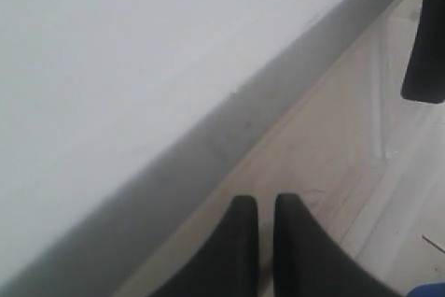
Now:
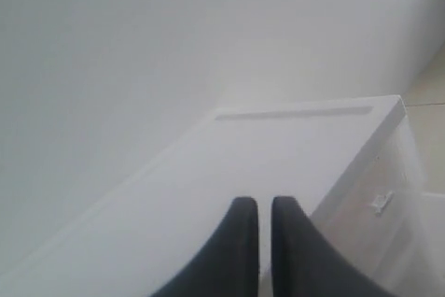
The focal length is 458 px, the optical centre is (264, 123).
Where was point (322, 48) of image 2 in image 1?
out of view
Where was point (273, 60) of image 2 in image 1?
out of view
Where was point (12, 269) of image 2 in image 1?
out of view
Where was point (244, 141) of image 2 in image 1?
out of view
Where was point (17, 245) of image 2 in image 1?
out of view
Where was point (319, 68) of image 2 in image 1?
out of view
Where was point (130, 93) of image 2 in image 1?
out of view
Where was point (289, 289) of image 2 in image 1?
on the gripper
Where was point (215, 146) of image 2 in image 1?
out of view
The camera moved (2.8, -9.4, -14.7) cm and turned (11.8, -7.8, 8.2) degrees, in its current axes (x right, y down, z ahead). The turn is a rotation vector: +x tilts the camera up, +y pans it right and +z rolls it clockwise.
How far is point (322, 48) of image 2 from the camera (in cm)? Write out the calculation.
Same point in image 1: out of view, so can't triangulate
Depth by eye ≈ 74.7 cm
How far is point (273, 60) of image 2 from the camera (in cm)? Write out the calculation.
Same point in image 1: out of view, so can't triangulate
Depth by eye ≈ 65.9 cm
